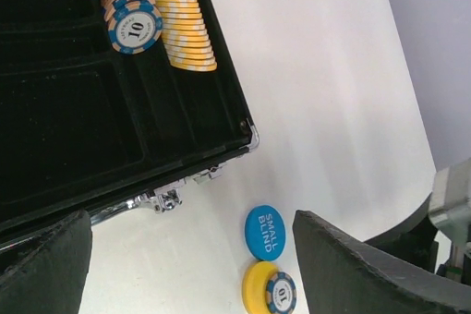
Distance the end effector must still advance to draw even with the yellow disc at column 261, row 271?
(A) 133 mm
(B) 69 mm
(B)
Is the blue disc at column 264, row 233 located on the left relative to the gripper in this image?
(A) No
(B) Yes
(A)
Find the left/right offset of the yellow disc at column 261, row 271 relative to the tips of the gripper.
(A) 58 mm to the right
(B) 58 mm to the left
(A)
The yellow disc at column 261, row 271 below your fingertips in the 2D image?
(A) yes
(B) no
(A)
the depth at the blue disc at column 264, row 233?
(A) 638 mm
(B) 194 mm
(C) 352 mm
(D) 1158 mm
(C)
